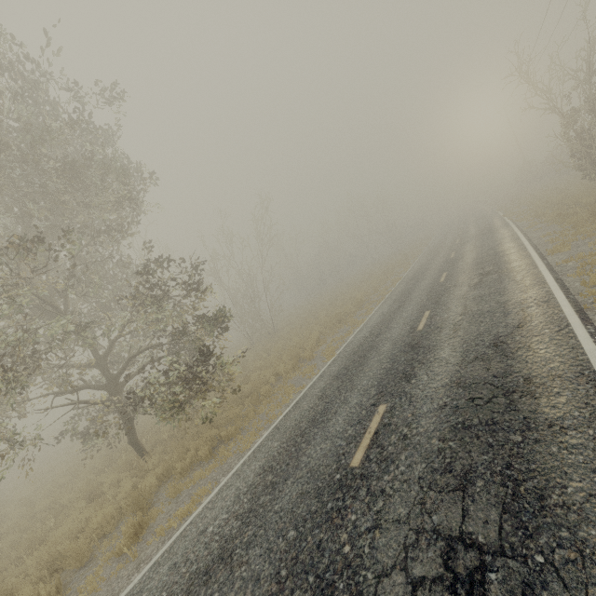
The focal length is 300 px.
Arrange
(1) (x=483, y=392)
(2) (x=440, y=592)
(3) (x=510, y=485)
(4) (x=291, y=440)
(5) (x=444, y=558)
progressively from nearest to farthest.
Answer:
(2) (x=440, y=592)
(5) (x=444, y=558)
(3) (x=510, y=485)
(1) (x=483, y=392)
(4) (x=291, y=440)

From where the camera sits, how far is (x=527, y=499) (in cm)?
334

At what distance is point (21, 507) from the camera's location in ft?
42.8

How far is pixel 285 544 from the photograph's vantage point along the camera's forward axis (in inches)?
170

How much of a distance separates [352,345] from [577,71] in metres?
15.6

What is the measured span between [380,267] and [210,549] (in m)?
32.8

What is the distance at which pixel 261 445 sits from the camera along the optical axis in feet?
25.7

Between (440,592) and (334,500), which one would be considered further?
(334,500)

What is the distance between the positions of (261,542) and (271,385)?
28.6 feet

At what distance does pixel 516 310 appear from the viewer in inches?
309

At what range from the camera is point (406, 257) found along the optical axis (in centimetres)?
3166

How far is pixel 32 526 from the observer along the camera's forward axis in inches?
407

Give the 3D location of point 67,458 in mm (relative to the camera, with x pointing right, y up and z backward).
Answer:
(-14828, -10335, -19172)

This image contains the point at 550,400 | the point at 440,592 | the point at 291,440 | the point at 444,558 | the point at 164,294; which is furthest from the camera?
the point at 164,294

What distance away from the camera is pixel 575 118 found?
1619cm

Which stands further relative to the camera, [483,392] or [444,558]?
[483,392]

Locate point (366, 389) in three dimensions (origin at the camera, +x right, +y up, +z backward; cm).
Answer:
(176, -236, -766)

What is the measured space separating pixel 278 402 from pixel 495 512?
25.5ft

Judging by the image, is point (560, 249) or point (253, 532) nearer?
point (253, 532)

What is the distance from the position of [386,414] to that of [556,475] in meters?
2.97

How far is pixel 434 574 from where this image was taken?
307 cm
